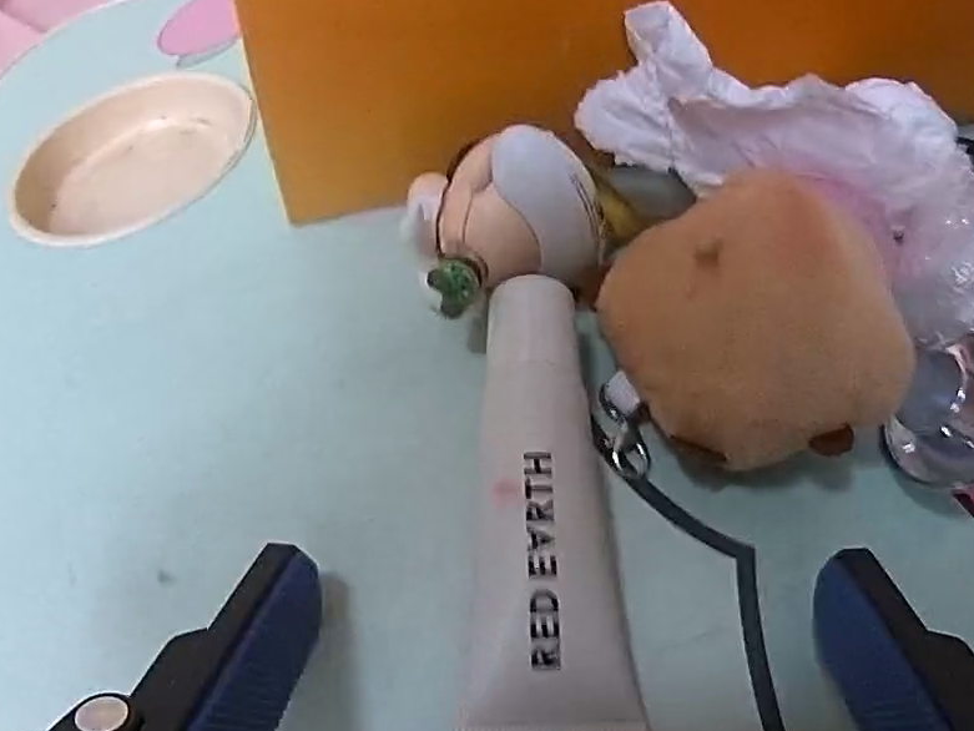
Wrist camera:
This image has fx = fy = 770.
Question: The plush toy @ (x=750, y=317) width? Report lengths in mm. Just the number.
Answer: 52

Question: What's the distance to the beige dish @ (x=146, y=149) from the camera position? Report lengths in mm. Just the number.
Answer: 208

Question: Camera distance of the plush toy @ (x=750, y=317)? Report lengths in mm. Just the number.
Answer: 131

